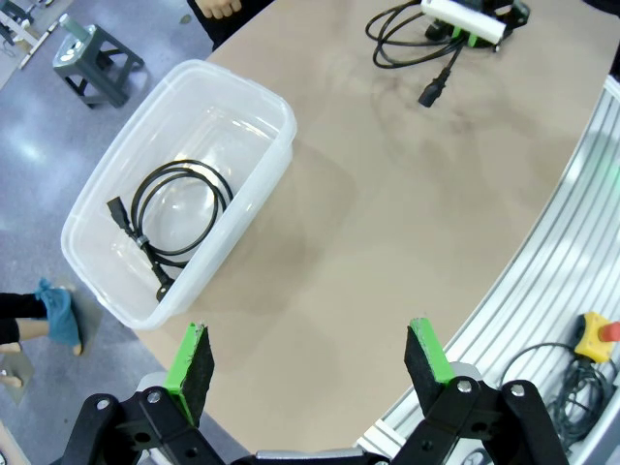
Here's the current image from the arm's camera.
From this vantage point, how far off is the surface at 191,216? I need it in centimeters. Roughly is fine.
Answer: That's 50 centimeters.
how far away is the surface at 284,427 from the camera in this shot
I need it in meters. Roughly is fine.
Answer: I'd say 0.44 meters.
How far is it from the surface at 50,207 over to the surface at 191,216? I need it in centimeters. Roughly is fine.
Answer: Straight line: 175 centimeters.
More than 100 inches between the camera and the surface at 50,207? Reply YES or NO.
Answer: NO
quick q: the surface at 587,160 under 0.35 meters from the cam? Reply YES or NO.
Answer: NO
